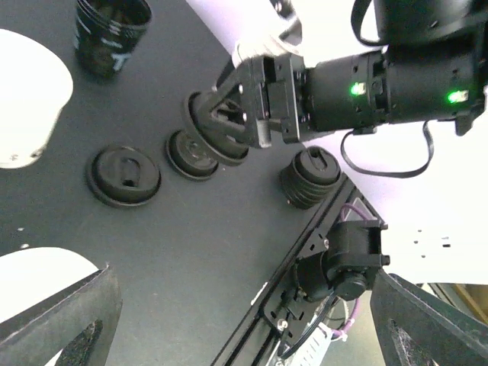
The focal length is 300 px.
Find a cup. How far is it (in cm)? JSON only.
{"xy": [110, 28], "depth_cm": 34.6}
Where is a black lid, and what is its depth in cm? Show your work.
Position in the image: (123, 175)
Endpoints: (86, 176), (160, 176)
Size in the image = 160 - 86 = 74 px
Physical size ≈ 8.5 cm
Depth = focal length * physical size / size in the image = 300 * 8.5 / 74 = 34.5 cm
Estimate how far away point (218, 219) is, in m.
0.434
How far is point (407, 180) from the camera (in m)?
0.638
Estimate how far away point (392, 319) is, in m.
0.082
